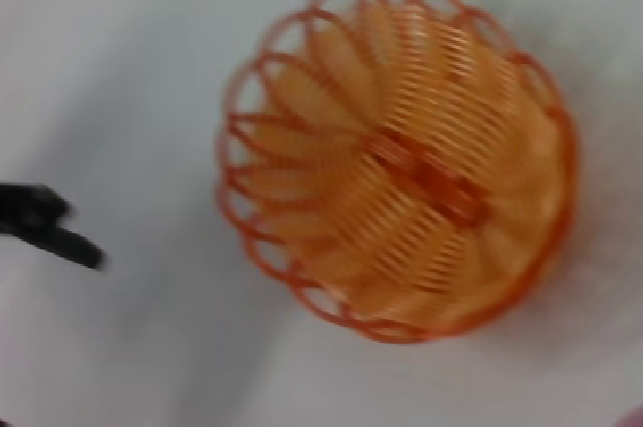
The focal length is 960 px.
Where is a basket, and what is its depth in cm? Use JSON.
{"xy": [398, 145], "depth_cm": 39.0}
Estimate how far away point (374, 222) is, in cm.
37.6
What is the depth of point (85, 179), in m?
0.519
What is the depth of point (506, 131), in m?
0.354
